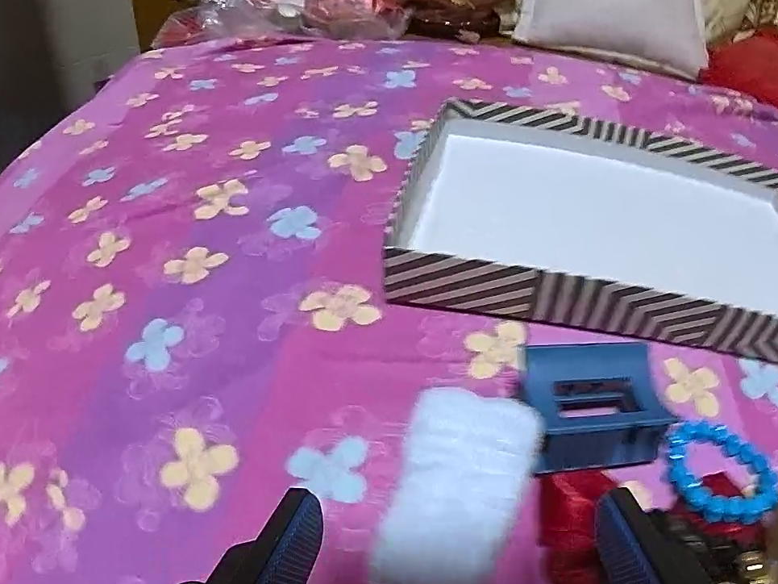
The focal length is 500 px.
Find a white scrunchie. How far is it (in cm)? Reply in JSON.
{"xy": [458, 494], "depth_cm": 16.4}
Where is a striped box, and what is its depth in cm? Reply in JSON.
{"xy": [618, 302], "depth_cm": 24.7}
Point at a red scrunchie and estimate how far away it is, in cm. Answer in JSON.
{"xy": [570, 536], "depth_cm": 18.1}
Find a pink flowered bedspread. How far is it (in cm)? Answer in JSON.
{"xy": [136, 310], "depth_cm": 25.9}
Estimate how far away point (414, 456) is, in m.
0.176
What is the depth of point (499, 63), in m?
0.593
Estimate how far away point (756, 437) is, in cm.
23.1
